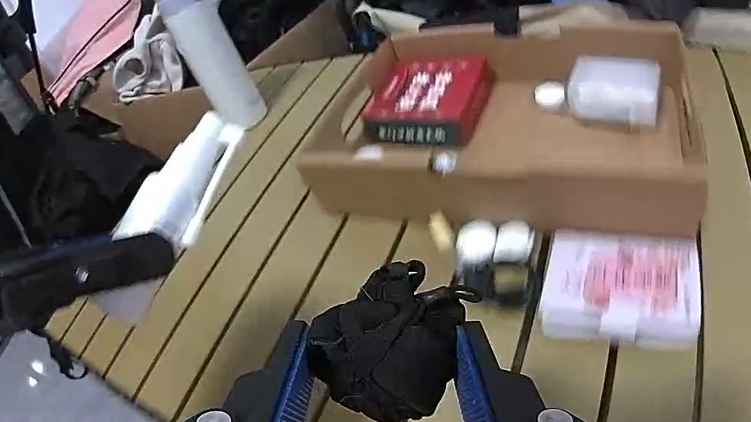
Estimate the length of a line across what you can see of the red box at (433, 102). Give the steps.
Actual span ≈ 12.0 cm
Endpoints: (366, 106), (487, 100)
Span in the image = √((487 - 366)² + (106 - 100)²) = 121 px
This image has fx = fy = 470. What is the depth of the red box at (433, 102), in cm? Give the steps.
Distance from the camera = focal length · actual span / span in the image = 470 · 12.0 / 121 = 46.6 cm
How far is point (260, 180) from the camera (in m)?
0.51
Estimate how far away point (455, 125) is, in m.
0.41
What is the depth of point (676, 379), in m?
0.23
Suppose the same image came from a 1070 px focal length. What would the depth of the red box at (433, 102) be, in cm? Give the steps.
Distance from the camera = focal length · actual span / span in the image = 1070 · 12.0 / 121 = 106.1 cm
